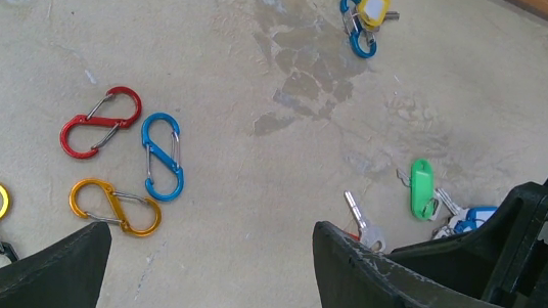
Query: Say someone nudges the red clip at pixel 89,120 straight away from the middle of the picture. Would it slide left or right?
Result: Left.
Query: Would the horizontal pixel coordinate of the centre be larger than that of the blue clip at pixel 171,163?
Result: Yes.
Query: Measuring the yellow clip at pixel 115,195's sideways offset from the gripper along the camera's right-to-left axis, is it positive or negative?
Result: Positive.
Query: Looking at a transparency of this image from the side where it reads correctly, is the yellow tag at pixel 373,7 to the left or right?
Result: Right.
Query: Making a two-panel strip of the yellow tag at pixel 373,7 and the blue clip at pixel 171,163 arranged as they are in the photo, which panel goes on the left, the blue clip at pixel 171,163 or the yellow tag at pixel 373,7?
Result: The blue clip.
